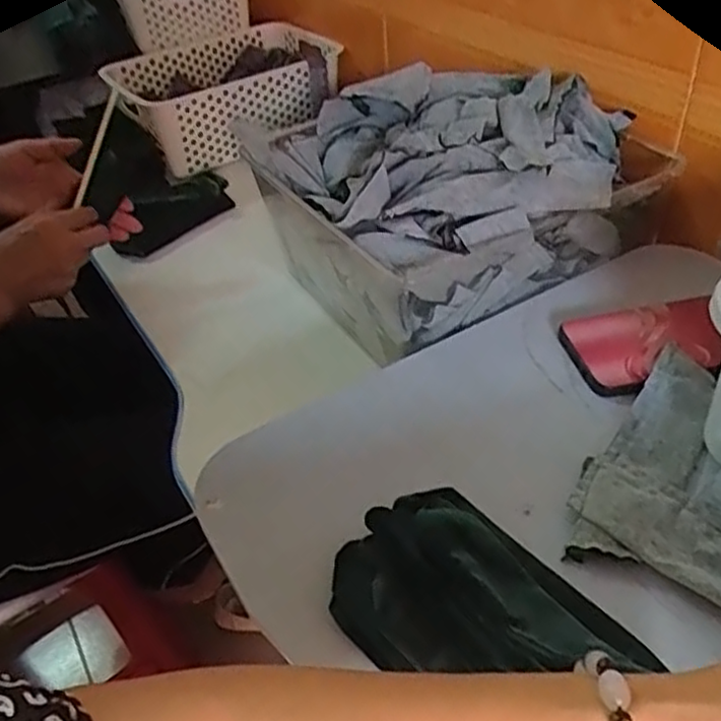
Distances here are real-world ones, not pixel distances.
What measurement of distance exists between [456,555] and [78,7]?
101.7 centimetres

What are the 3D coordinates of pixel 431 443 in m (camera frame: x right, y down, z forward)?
(0.053, 0.062, 0.521)

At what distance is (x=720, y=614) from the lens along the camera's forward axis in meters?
0.37

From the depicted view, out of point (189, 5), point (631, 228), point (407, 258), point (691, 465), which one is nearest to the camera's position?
point (691, 465)

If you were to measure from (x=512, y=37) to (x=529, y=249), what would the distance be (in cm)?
36.7

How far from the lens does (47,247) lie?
0.66 meters

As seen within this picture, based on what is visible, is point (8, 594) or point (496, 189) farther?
point (8, 594)

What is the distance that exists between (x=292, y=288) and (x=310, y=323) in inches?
1.68

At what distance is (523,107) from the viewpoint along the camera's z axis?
592 millimetres

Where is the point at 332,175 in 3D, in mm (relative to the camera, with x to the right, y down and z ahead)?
(-27, -176, 664)

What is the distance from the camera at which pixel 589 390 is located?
1.667 ft

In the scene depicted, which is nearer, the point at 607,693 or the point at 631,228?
the point at 607,693

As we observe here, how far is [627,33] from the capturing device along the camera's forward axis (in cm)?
59.7

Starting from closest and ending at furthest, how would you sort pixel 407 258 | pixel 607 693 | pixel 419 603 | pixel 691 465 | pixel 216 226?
pixel 607 693
pixel 419 603
pixel 691 465
pixel 407 258
pixel 216 226

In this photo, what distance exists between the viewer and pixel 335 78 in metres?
0.96

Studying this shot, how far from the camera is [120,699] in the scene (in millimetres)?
274

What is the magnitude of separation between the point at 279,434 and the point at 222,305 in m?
0.32

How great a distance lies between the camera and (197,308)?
2.560 ft

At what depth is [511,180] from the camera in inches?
21.44

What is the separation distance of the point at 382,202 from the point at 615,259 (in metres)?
0.22

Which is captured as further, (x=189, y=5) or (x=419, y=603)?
(x=189, y=5)

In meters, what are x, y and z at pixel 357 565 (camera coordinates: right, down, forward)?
(-0.001, 0.116, 0.396)

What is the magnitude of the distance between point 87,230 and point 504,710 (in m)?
0.58
